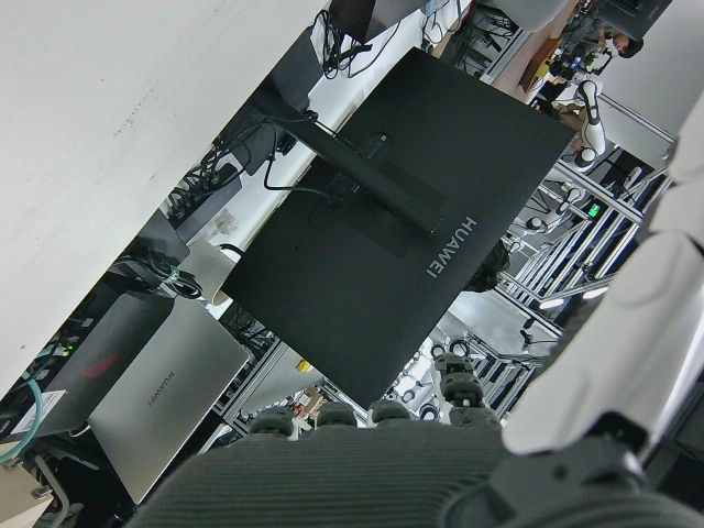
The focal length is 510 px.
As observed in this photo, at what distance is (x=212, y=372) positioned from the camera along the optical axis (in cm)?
86.4

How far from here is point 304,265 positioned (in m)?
0.803

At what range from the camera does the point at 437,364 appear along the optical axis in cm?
20.1

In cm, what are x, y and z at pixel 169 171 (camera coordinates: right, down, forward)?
(-20.2, -10.7, 56.2)

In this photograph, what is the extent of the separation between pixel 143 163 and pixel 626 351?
1.699 feet

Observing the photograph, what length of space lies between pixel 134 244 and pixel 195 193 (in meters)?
0.138

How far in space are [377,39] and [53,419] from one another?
883 millimetres

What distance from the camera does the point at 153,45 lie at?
43.3cm

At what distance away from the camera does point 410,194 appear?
79.8 centimetres

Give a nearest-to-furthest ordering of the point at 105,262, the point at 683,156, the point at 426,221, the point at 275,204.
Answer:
the point at 683,156, the point at 105,262, the point at 426,221, the point at 275,204

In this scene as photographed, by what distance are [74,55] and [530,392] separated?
41.1 cm

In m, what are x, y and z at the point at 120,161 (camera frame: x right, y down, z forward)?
(-0.223, -0.102, 0.487)

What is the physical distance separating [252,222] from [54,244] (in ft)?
1.871

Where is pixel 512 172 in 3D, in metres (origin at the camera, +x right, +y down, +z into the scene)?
(0.242, -0.146, 0.780)

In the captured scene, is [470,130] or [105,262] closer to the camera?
[105,262]

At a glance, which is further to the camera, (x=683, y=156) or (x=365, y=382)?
(x=365, y=382)

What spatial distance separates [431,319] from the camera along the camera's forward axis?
29.36 inches

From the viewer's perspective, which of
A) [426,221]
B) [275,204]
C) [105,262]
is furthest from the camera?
[275,204]

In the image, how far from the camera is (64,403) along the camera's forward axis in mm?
750

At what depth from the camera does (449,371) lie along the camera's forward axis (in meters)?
0.197

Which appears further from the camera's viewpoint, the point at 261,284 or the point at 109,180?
the point at 261,284

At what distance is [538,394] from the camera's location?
93mm

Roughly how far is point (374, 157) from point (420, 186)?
0.091m
